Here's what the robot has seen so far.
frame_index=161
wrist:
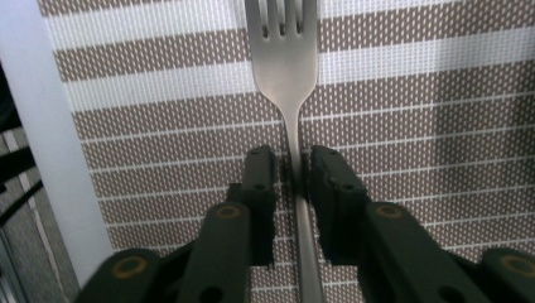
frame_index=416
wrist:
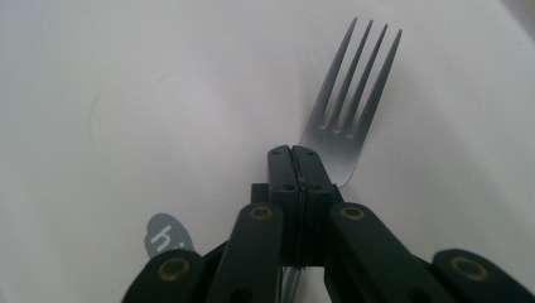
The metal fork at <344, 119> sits 11.8 centimeters from the camera.
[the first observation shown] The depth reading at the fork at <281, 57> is 9.7 centimeters.
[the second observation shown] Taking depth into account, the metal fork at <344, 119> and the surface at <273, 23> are 5.5 centimeters apart.
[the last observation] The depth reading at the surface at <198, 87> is 12.4 centimeters.
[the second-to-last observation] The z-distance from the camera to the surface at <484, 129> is 10.5 centimeters.
